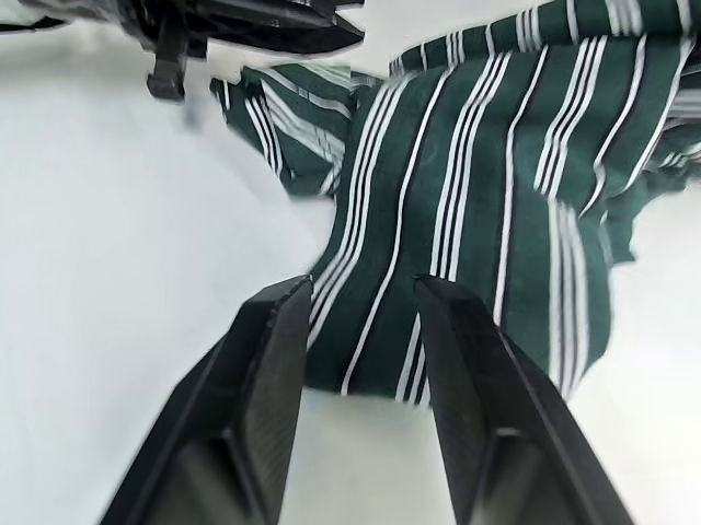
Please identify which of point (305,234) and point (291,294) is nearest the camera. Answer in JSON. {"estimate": "point (291,294)"}
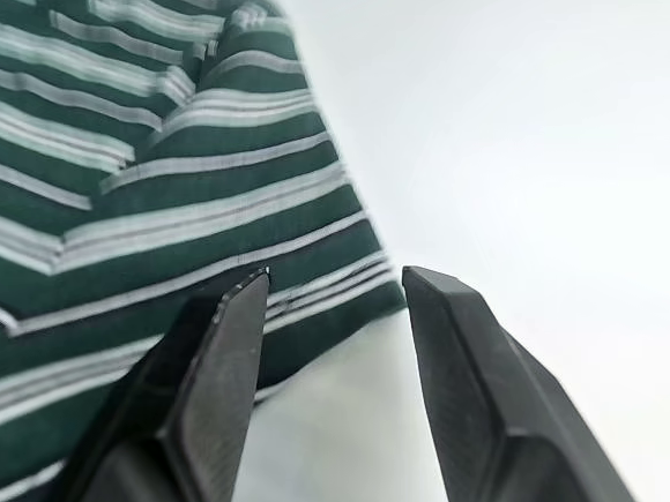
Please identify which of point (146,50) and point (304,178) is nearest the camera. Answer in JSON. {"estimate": "point (304,178)"}
